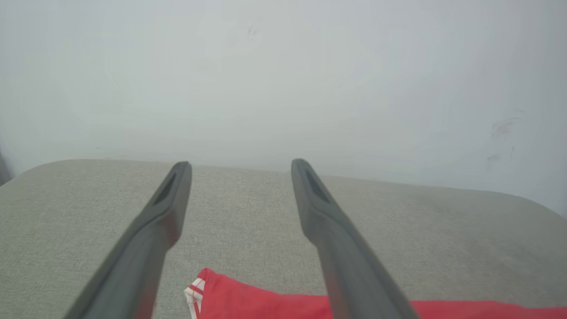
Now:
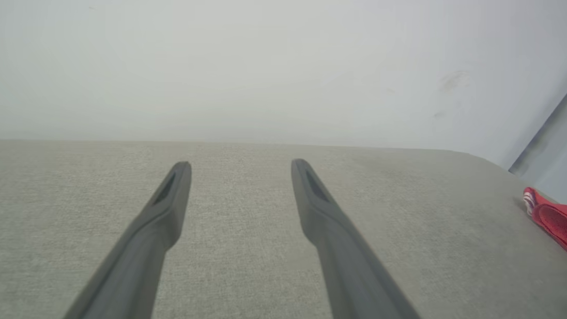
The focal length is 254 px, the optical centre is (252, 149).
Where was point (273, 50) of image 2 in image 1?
[336, 101]
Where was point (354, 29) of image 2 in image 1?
[406, 83]
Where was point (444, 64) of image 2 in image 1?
[495, 112]
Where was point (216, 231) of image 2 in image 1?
[303, 235]
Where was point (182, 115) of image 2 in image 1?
[258, 149]
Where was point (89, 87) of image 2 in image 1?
[193, 125]
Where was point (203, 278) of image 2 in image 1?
[299, 262]
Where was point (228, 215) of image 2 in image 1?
hidden
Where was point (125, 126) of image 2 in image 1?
[213, 156]
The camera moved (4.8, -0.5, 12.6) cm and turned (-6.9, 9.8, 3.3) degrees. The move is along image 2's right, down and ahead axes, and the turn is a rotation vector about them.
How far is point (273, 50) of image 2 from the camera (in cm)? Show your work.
Same point in image 1: (336, 101)
Lens distortion: small
With the camera's turn undone = (336, 101) rotated by (6.9, -9.8, -3.3) degrees = (288, 67)
Shift in y = 67 - 50 = 17 px
Pixels from centre = 67 - 149 = -82 px
Depth = (focal length · move down - pixels from centre · move ahead) / shift = (254 · (-0.5) - (-82) · 12.6) / 17 = (-127 - (-1033.2)) / 17 = 906.2 / 17 = 53.3 cm
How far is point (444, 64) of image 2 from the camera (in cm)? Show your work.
Same point in image 1: (495, 112)
Lens distortion: too large to triangulate
Estimated depth ≈ 63.4 cm
